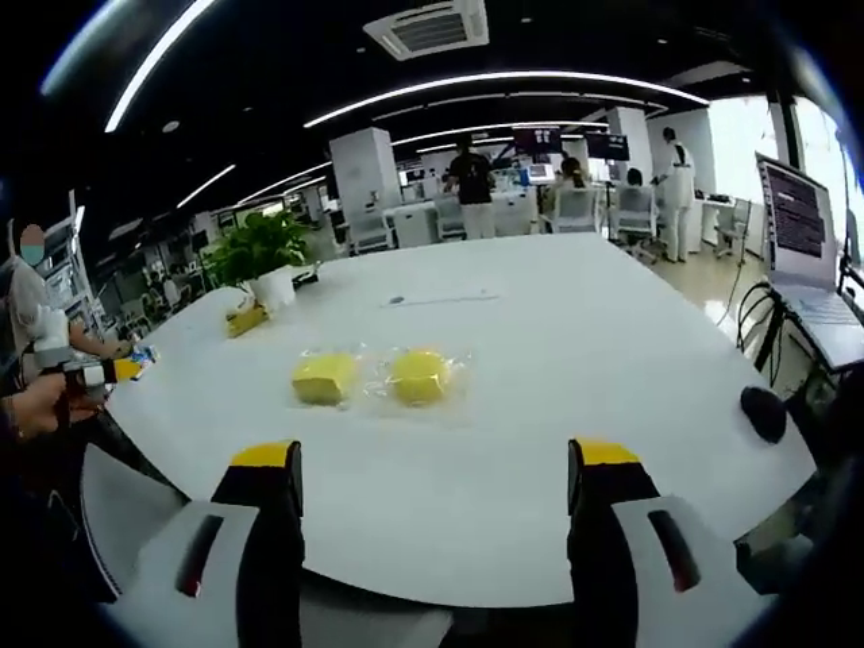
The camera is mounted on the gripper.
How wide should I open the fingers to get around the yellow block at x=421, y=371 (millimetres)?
78 millimetres
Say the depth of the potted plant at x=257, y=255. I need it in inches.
27.2 inches
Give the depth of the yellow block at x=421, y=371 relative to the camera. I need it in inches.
14.6 inches
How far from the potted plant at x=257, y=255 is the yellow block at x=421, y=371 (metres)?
0.639 metres
